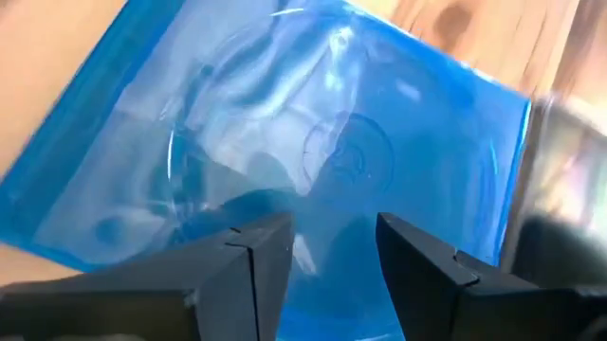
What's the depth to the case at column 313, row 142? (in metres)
0.113 metres.
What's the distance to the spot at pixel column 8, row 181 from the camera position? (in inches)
3.5 inches.
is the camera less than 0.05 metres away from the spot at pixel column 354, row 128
Nope.
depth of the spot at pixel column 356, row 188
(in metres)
0.114 metres.
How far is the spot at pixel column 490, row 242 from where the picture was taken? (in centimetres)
12.3 centimetres.
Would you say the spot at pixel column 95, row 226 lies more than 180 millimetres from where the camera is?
Nope.
